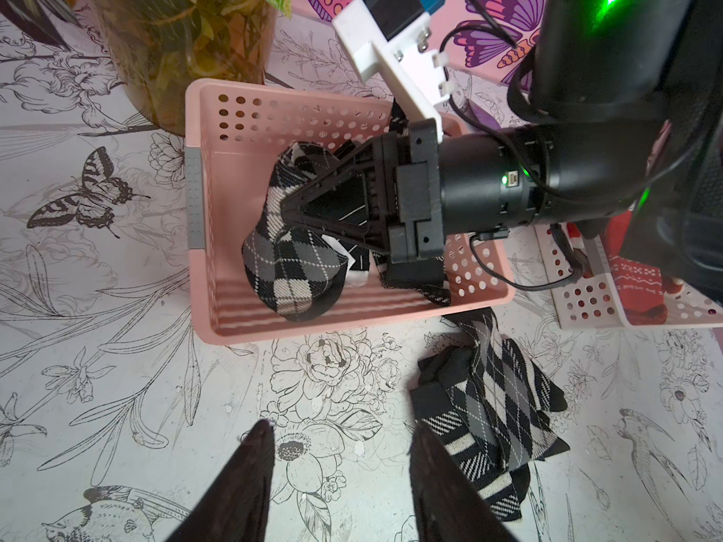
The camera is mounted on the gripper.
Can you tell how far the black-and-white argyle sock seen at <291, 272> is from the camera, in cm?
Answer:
21.8 centimetres
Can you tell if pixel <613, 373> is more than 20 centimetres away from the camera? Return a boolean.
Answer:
True
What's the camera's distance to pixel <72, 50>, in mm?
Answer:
287 millimetres
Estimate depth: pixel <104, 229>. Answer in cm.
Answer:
25.7 centimetres
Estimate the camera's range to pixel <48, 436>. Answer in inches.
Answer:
8.2 inches
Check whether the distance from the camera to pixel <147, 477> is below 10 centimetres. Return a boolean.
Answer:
False
